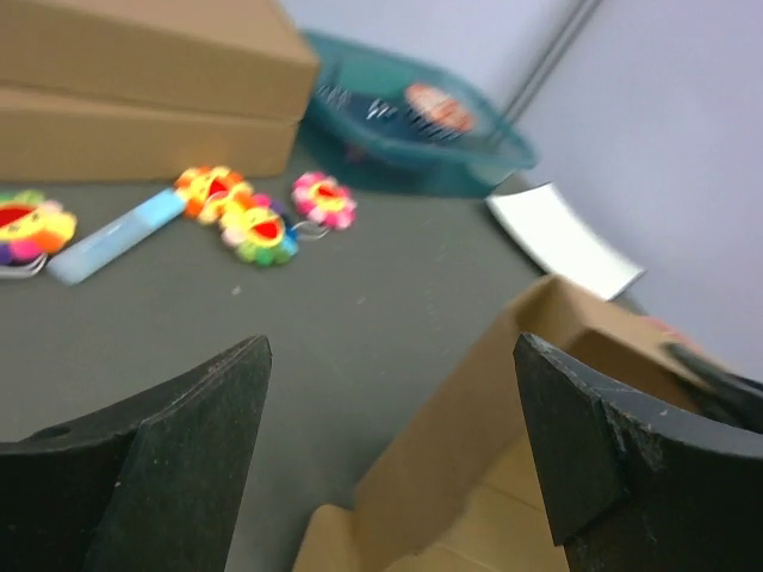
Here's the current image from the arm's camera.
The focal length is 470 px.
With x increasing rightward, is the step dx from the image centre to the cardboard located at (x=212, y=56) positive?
no
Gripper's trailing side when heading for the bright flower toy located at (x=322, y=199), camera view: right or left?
right
